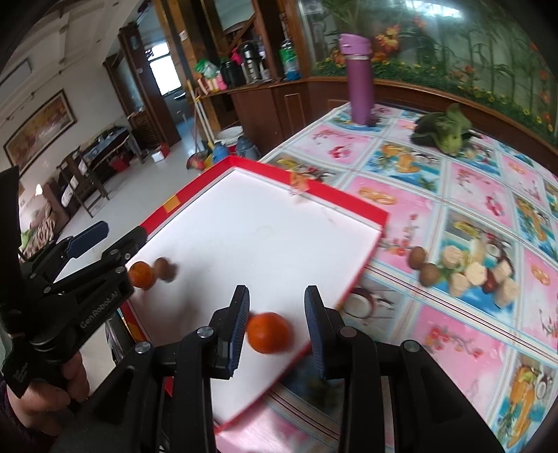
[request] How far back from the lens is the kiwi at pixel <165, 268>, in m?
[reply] 0.220 m
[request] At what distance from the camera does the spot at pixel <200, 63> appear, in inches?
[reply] 50.9 in
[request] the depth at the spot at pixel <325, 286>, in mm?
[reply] 191 mm
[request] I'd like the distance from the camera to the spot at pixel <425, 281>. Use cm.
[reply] 16.0 cm
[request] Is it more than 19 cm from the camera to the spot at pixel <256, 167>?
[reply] Yes
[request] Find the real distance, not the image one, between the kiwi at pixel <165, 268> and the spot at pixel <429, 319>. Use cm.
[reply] 27.7 cm
